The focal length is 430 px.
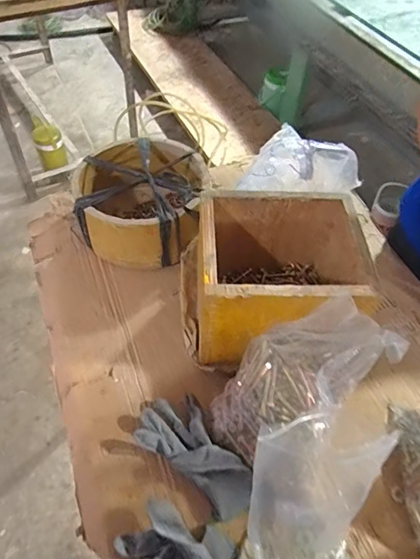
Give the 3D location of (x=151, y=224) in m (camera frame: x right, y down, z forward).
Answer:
(-0.089, -0.083, 0.645)

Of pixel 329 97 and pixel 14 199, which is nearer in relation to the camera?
pixel 14 199

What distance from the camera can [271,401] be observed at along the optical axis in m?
0.497

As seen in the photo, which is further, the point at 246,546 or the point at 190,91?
the point at 190,91

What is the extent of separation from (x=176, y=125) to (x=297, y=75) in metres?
0.706

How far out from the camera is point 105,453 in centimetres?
54.1

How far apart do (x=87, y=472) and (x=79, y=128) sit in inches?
88.53

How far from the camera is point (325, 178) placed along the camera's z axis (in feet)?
2.483

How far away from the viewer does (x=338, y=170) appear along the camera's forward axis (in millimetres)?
755

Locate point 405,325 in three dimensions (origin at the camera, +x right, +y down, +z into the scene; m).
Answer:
(0.312, 0.074, 0.684)

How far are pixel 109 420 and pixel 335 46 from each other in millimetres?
1984

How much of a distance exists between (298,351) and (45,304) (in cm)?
41.3

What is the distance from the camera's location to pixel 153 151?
76.9cm

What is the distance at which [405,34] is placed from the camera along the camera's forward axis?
178.9cm

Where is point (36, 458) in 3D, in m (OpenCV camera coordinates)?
(-0.536, 0.552, 1.320)

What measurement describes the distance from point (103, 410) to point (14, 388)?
3.376 ft

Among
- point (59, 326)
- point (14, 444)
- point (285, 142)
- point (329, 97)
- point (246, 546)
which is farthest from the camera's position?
point (329, 97)

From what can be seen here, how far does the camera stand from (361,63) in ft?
6.046

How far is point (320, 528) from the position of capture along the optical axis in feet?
1.603

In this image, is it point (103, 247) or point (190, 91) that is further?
point (190, 91)

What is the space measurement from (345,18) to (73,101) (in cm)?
162.7

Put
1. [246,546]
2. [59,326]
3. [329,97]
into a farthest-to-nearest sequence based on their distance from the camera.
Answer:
[329,97] → [59,326] → [246,546]

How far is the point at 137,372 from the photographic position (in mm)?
601
